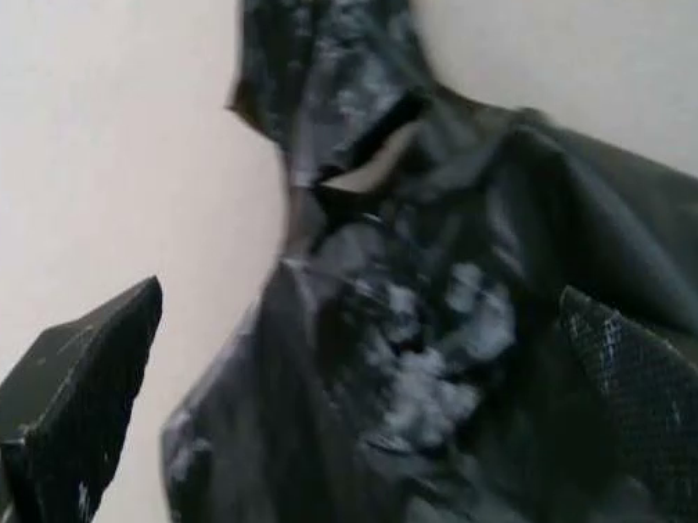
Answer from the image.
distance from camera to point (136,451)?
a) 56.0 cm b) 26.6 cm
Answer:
b
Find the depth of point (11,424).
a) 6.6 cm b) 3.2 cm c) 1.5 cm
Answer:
a
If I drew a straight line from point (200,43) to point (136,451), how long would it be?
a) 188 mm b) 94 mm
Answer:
a
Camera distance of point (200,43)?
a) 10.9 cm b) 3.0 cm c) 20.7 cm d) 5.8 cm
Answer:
c
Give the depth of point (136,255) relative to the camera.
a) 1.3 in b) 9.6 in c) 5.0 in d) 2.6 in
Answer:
b
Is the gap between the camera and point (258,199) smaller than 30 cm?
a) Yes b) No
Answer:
a
